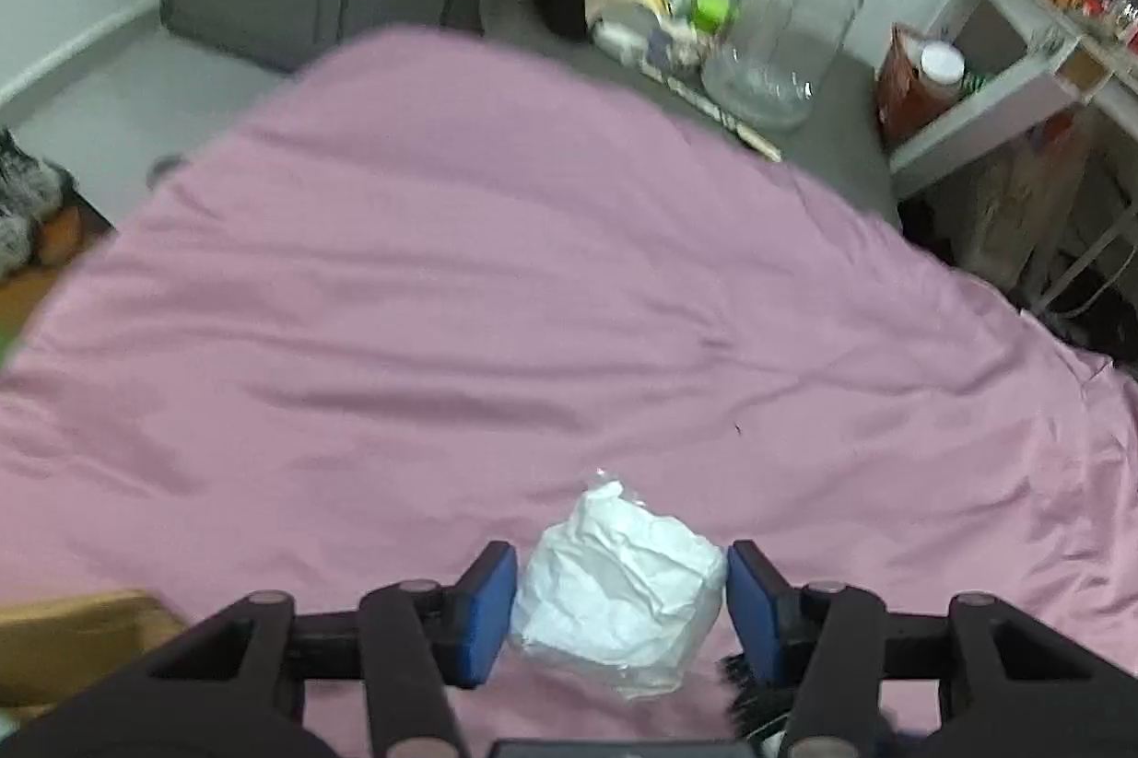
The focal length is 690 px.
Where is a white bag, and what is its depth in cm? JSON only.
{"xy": [619, 600], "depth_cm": 13.3}
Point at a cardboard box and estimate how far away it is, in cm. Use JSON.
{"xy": [66, 641], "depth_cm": 13.6}
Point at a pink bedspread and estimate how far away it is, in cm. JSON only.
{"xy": [455, 279], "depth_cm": 34.8}
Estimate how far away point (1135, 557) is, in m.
0.42
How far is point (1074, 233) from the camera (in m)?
0.82
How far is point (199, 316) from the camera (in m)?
0.28
